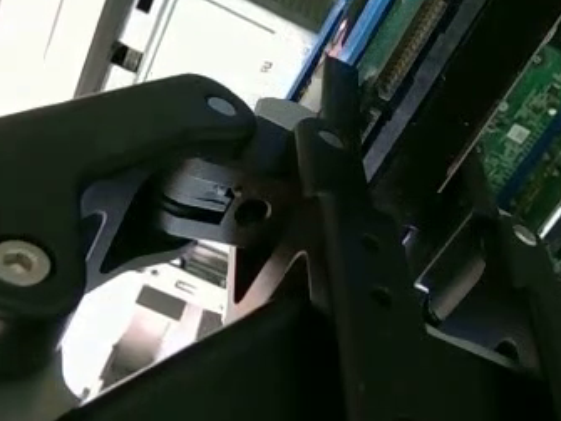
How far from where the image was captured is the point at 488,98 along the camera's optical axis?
12.3 centimetres

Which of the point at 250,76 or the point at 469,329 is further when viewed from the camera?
the point at 250,76

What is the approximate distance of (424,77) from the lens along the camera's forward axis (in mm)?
124

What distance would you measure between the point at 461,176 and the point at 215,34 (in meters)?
0.187

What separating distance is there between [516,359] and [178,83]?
0.224 feet

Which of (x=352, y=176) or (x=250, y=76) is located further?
(x=250, y=76)

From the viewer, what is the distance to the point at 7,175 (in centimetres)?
8.1

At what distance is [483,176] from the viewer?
0.443 ft

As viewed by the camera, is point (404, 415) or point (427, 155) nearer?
point (404, 415)

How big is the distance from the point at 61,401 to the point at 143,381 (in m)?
0.011

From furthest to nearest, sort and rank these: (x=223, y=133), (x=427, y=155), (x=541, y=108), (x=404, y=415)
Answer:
(x=541, y=108) → (x=427, y=155) → (x=223, y=133) → (x=404, y=415)

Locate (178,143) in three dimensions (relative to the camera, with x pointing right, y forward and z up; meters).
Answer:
(-0.015, 0.099, 0.010)

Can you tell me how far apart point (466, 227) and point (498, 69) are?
0.030m

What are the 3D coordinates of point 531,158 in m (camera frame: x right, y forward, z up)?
(0.176, 0.449, 0.036)

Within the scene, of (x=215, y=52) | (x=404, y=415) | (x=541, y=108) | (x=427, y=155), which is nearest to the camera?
(x=404, y=415)

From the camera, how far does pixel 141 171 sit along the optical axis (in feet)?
0.314

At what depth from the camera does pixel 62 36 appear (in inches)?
11.18

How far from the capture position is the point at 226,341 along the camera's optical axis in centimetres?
7.7

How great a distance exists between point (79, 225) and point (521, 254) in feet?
0.238

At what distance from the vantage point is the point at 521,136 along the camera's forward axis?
1.476 ft

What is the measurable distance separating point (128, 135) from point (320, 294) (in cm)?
3.6

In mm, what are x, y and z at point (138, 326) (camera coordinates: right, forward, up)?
(-122, 590, -99)

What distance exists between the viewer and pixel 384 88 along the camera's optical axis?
134 millimetres
